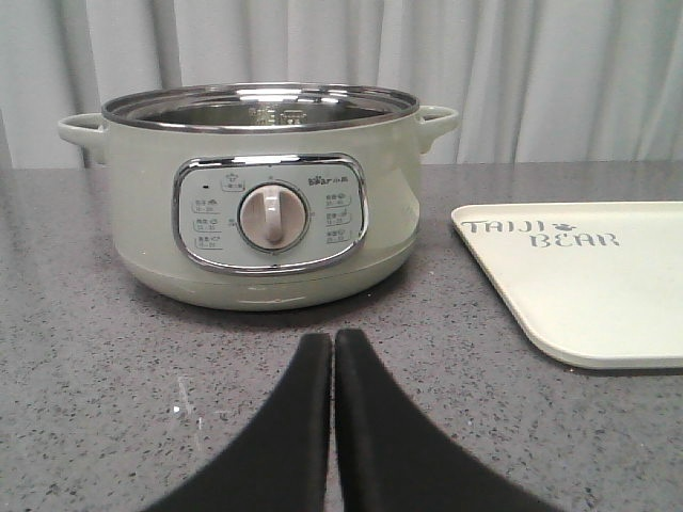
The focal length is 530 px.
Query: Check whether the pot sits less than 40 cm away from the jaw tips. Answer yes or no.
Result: Yes.
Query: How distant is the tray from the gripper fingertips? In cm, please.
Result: Roughly 36.4 cm.
